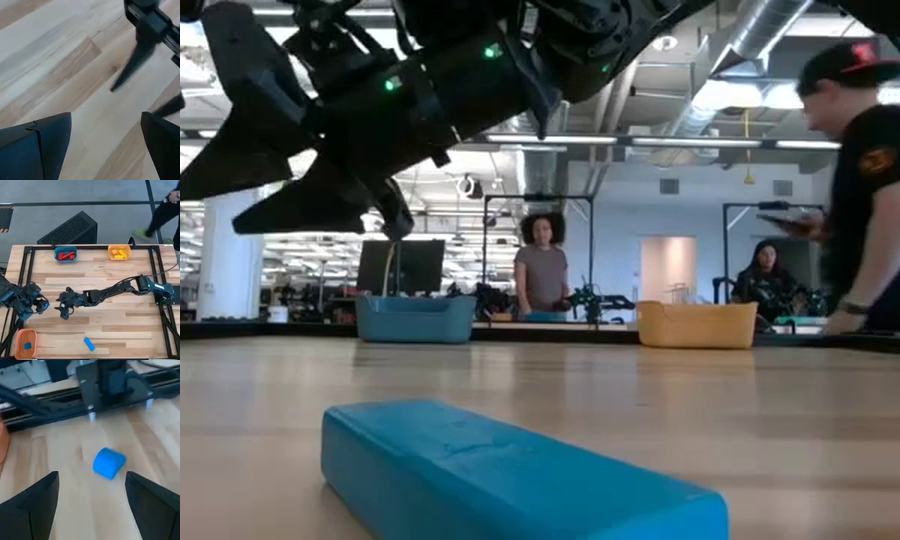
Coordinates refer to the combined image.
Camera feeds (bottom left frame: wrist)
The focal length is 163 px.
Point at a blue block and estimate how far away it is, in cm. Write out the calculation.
Position in the image: (108, 464)
Edge pixels: (101, 475), (115, 450)
Size in the image = sqrt((115 - 101)**2 + (475 - 450)**2) = 29 px
True size ~ 4.0 cm
Distance = focal length * true size / size in the image = 163 * 4.0 / 29 = 22.5 cm
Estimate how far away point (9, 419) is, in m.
0.337
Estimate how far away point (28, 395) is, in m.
0.323
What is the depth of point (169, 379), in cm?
33.6
